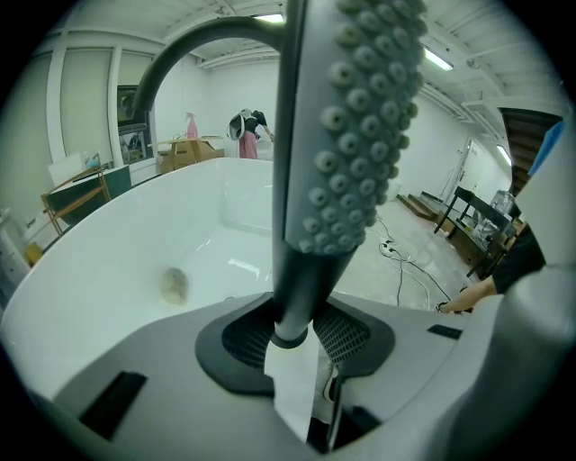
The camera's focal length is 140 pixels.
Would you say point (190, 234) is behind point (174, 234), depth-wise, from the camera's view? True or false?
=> True
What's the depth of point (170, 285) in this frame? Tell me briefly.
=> Maybe 457 millimetres.
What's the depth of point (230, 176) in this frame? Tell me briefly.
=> About 868 millimetres.
